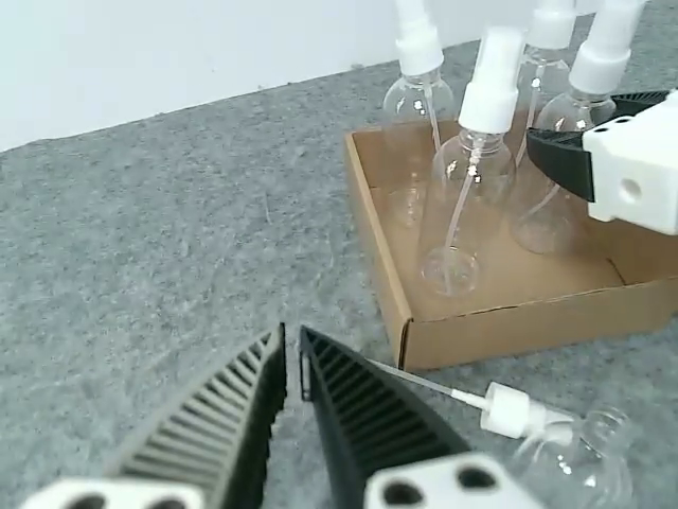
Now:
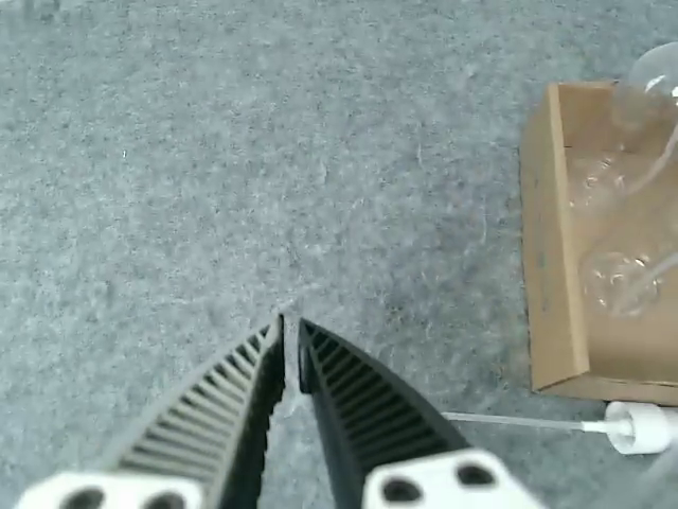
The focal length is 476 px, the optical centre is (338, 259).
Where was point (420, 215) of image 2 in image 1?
[276, 260]
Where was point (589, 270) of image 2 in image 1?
[427, 268]
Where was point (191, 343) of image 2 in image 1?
[66, 422]
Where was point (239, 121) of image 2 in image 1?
[107, 226]
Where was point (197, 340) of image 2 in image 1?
[72, 418]
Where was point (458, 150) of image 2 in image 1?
[300, 206]
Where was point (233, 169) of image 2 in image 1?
[103, 263]
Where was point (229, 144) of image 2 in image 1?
[98, 245]
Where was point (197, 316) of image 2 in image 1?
[72, 395]
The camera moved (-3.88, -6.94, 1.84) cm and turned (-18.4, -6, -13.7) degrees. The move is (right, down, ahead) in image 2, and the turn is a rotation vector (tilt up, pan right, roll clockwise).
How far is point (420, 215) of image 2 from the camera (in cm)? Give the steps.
In image 1: (276, 260)
Lens distortion: small
Corrected for the turn = (276, 260) rotated by (18.4, 6, 13.7) degrees = (345, 94)
Parallax in y = 94 - 215 = -121 px
Pixels from centre = 94 - 259 = -165 px
Depth = (focal length · move down - pixels from centre · move ahead) / parallax = (476 · (-6.94) - (-165) · 1.84) / (-121) = (-3303.44 - (-303.6)) / (-121) = -2999.84 / (-121) = 24.8 cm
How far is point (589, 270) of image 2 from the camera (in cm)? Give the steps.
In image 1: (427, 268)
Lens distortion: small
Corrected for the turn = (427, 268) rotated by (18.4, 6, 13.7) degrees = (498, 139)
Parallax in y = 139 - 270 = -131 px
Pixels from centre = 139 - 259 = -120 px
Depth = (focal length · move down - pixels from centre · move ahead) / parallax = (476 · (-6.94) - (-120) · 1.84) / (-131) = (-3303.44 - (-220.8)) / (-131) = -3082.64 / (-131) = 23.5 cm
